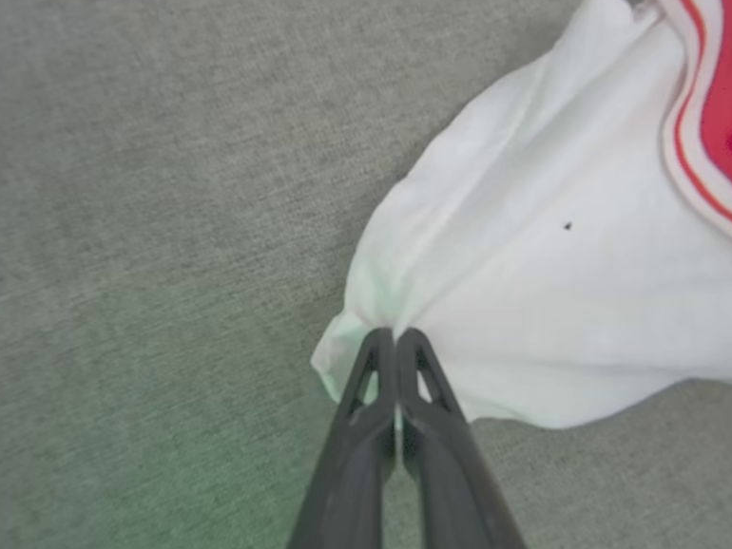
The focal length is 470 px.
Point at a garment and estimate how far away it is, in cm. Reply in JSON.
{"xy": [698, 206], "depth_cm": 14.3}
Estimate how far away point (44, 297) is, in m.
0.116
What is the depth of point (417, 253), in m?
0.123
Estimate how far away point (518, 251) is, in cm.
12.7
